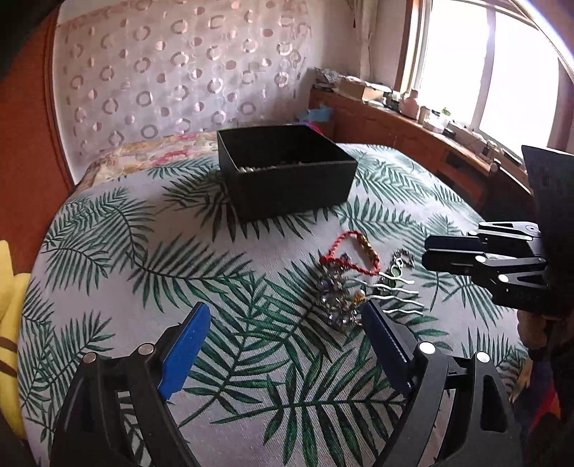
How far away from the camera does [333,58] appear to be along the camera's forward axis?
161.8 centimetres

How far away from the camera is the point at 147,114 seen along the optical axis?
1.36m

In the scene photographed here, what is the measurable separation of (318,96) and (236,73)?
80.9 centimetres

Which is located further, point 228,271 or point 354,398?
point 228,271

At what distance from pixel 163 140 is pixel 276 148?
1203mm

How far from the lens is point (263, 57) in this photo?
142.7cm

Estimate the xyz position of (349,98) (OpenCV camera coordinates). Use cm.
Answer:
(51.7, -118.7, 146.6)

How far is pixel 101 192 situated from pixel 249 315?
291 millimetres

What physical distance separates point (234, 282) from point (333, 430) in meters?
0.13

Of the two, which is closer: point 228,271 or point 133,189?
point 228,271

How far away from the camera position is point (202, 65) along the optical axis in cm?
128.8

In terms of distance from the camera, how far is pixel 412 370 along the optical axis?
6.1cm

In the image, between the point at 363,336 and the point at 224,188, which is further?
the point at 224,188

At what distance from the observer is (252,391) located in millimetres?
110

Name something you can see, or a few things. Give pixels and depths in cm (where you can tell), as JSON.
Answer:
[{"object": "round table", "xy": [143, 251], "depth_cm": 17.3}, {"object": "wooden cabinet", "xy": [412, 137], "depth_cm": 112.0}, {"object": "black open box", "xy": [287, 169], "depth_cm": 18.3}, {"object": "red cord bracelet", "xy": [353, 253]}, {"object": "green-stone silver hair comb", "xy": [391, 289], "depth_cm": 16.8}]

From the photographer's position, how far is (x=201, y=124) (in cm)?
167.8

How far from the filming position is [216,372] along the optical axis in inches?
4.54

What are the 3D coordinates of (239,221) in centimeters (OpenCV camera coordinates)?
(-4.6, -2.2, 21.1)
